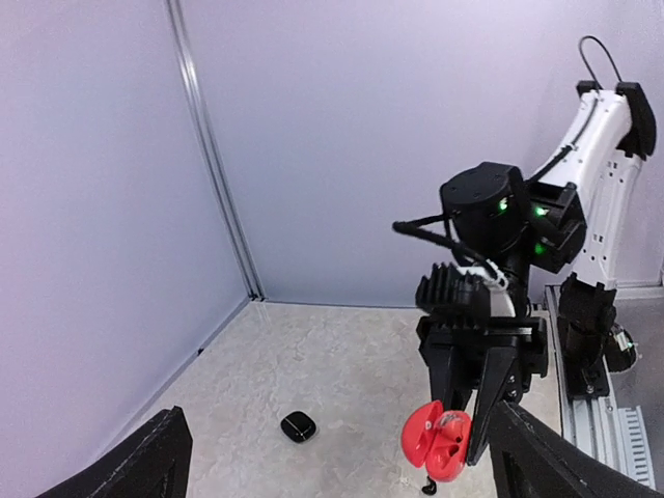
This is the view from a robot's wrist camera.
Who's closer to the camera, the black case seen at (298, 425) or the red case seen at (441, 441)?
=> red case
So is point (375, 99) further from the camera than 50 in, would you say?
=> No.
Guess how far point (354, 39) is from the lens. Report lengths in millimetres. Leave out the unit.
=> 618
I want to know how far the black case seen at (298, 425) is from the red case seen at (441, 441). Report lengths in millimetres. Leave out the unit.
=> 354
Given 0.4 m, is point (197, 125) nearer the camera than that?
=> No.
